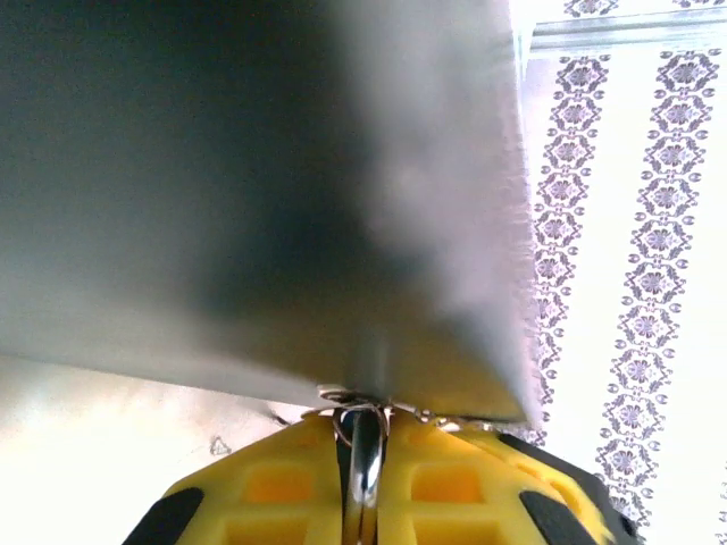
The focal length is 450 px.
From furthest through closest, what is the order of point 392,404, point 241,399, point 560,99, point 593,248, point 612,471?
point 560,99, point 593,248, point 612,471, point 241,399, point 392,404

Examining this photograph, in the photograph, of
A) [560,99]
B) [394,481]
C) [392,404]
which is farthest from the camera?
[560,99]

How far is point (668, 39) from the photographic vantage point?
2.041 ft

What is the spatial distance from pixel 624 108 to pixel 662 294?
27.5cm

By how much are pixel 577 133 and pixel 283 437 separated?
0.722 metres

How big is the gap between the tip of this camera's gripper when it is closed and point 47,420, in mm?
73

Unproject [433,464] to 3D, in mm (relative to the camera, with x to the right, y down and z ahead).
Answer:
(12, 30, 71)

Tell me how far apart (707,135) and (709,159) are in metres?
0.034

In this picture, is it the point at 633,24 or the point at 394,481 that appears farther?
the point at 633,24

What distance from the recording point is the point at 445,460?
0.072 m

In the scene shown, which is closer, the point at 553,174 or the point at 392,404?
the point at 392,404

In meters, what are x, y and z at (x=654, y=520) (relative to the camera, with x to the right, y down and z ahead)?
(0.374, 0.305, 0.552)

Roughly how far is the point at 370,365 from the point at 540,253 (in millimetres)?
641

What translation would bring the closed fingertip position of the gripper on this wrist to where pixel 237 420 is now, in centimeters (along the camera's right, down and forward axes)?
(-4.5, 2.0, 7.2)

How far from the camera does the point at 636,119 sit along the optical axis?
634mm

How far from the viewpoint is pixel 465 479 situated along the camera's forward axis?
0.226ft

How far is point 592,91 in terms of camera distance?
665mm

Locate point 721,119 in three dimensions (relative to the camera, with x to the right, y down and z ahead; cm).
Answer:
(49.0, -20.9, 59.2)

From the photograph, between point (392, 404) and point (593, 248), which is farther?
point (593, 248)

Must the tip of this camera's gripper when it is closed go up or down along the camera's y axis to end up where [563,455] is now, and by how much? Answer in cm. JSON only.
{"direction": "down", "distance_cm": 21.0}

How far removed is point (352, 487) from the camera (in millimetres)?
65

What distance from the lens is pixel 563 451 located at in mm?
604

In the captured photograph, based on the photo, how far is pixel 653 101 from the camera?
629mm

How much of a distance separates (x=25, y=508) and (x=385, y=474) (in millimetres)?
90

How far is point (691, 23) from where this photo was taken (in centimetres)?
60.6

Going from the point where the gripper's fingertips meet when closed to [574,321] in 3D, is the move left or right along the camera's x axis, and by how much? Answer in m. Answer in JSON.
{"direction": "right", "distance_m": 0.306}

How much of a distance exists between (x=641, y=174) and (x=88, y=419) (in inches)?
28.16
